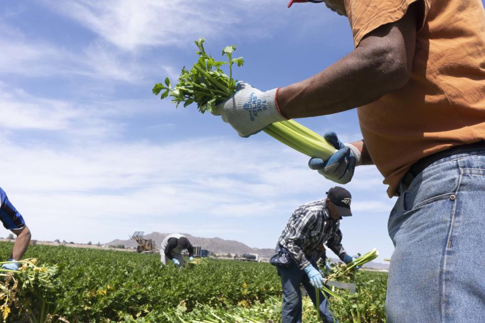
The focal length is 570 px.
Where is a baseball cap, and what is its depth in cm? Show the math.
Location: (340, 200)
Opposite edges: (333, 187), (349, 216)
Apparent size = sqrt((349 - 333)^2 + (216 - 187)^2) = 33 px
True size ≈ 23.0 cm
Distance = focal length * true size / apparent size = 570 * 23.0 / 33 = 397.3 cm
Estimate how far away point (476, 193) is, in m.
1.374
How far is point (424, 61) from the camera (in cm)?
148.0
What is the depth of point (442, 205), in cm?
139.5
